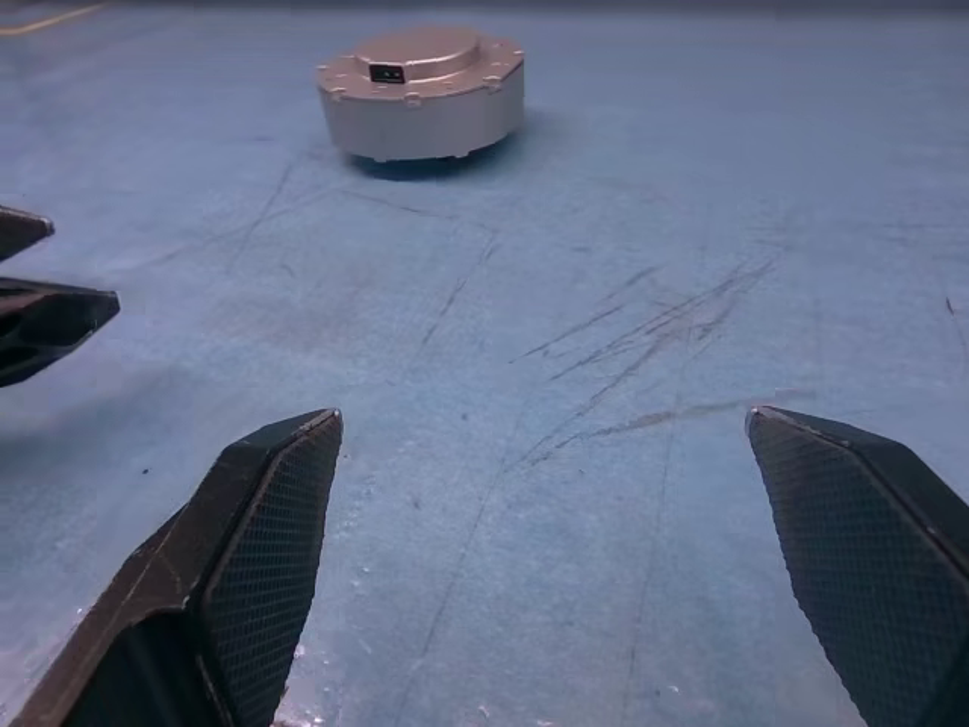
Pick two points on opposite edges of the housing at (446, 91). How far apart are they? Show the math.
True size ≈ 9.1 cm
Endpoints: (322, 97), (523, 88)
Size in pixels = √((523 − 322)² + (97 − 88)²) = 201 px
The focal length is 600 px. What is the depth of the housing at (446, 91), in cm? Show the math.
Depth = focal length × true size ÷ size in pixels = 600 × 9.1 ÷ 201 = 27.2 cm
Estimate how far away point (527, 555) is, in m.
0.132
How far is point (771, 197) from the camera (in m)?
0.236
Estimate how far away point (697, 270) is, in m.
0.205
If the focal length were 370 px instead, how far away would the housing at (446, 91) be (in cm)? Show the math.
Depth = focal length × true size ÷ size in pixels = 370 × 9.1 ÷ 201 = 16.8 cm
